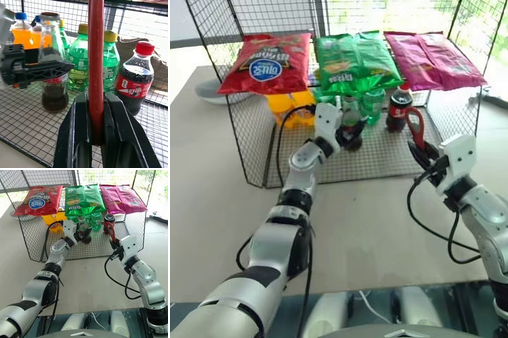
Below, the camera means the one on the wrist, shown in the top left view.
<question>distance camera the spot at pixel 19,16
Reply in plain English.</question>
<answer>The range from the camera to the spot at pixel 19,16 is 35.1 centimetres.</answer>
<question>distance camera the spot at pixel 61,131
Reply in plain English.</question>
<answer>The range from the camera to the spot at pixel 61,131 is 6.3 centimetres.</answer>
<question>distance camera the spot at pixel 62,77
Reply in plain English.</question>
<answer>The range from the camera to the spot at pixel 62,77 is 24.8 centimetres.</answer>
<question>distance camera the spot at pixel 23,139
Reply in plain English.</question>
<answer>The range from the camera to the spot at pixel 23,139 is 21.8 centimetres.</answer>
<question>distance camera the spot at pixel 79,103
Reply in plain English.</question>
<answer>The range from the camera to the spot at pixel 79,103 is 7.4 centimetres.</answer>
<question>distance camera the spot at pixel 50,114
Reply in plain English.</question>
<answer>The range from the camera to the spot at pixel 50,114 is 27.3 centimetres.</answer>
